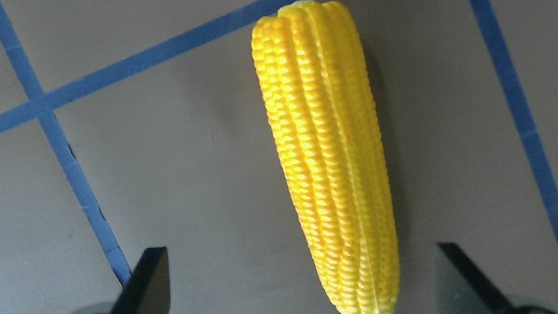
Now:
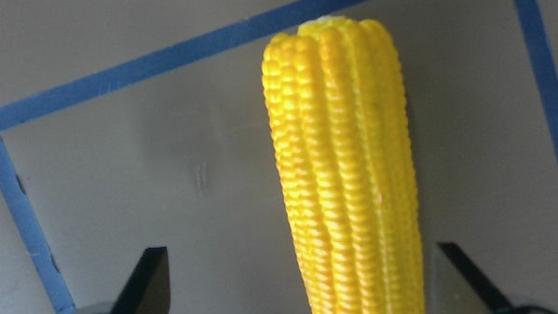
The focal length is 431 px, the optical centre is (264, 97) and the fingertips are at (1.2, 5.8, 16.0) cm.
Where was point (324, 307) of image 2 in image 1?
[312, 230]
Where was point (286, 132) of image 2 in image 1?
[271, 93]
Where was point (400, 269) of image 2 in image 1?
[367, 195]
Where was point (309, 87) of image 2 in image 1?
[284, 55]
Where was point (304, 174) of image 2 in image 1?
[286, 124]
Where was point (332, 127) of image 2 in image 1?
[303, 85]
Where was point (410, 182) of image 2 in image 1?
[373, 127]
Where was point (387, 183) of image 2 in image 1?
[351, 126]
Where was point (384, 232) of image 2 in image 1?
[351, 165]
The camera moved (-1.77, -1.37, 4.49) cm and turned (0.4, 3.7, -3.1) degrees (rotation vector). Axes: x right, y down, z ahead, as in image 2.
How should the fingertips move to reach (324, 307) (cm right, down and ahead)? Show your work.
Match in image 1: (312, 230)
Lens distortion: small
Without the rotation = (312, 230) rotated by (-0.4, -3.7, 3.1) degrees = (277, 234)
Shift in y = 234 - 307 = -73 px
Pixels from centre = 234 - 97 = 137 px
Depth = (focal length · move down - pixels from centre · move ahead) / shift = (431 · (-1.37) - 137 · 4.49) / (-73) = (-590.47 - 615.13) / (-73) = -1205.6 / (-73) = 16.5 cm
Right of the camera = (x - centre x) · depth / focal length = (324 - 264) · 16.5 / 431 = 2.3 cm
Down from the camera = (y - centre y) · depth / focal length = (307 - 97) · 16.5 / 431 = 8.0 cm
From the fingertips = (right, down, depth) - fingertips = (2.3, 8.0, 16.5) - (1.2, 5.8, 16.0) = (1.1, 2.2, 0.5) cm
Between the fingers? no
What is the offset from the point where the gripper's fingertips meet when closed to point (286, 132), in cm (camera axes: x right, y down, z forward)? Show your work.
Match in image 1: (271, 93)
Lens distortion: small
Without the rotation = (271, 93) rotated by (-0.4, -3.7, 3.1) degrees = (243, 96)
Shift in x = 243 - 286 = -43 px
Pixels from centre = 243 - 264 = -21 px
Depth = (focal length · move right - pixels from centre · move ahead) / shift = (431 · (-1.77) - (-21) · 4.49) / (-43) = (-762.87 - (-94.29)) / (-43) = -668.58 / (-43) = 15.5 cm
Right of the camera = (x - centre x) · depth / focal length = (286 - 264) · 15.5 / 431 = 0.8 cm
Down from the camera = (y - centre y) · depth / focal length = (132 - 97) · 15.5 / 431 = 1.3 cm
From the fingertips = (right, down, depth) - fingertips = (0.8, 1.3, 15.5) - (1.2, 5.8, 16.0) = (-0.4, -4.5, -0.5) cm
Between the fingers? no
